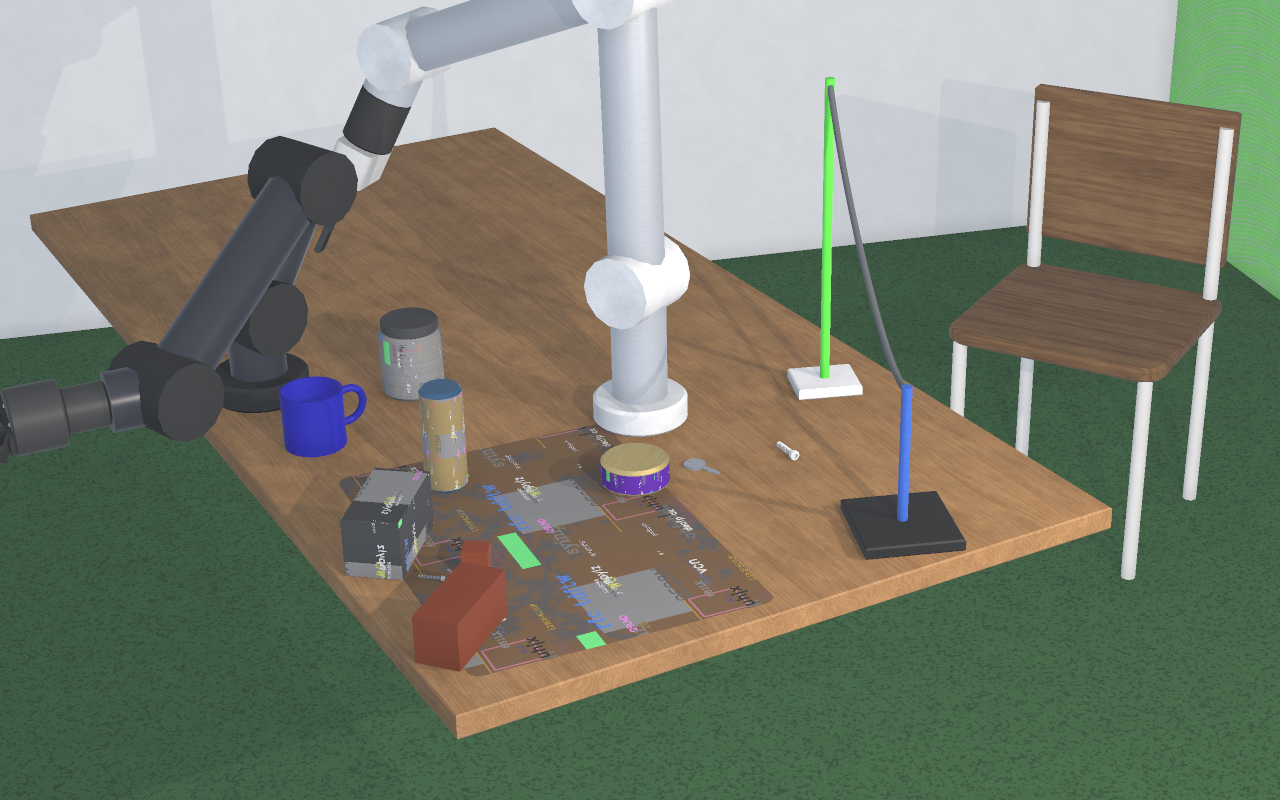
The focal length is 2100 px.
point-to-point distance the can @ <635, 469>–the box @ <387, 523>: 0.34 meters.
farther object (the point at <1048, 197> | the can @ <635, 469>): The point at <1048, 197>.
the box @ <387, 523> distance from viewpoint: 2.35 meters.
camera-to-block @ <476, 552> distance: 2.37 meters.
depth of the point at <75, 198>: 5.26 meters.
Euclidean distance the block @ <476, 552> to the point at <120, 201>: 1.45 meters.
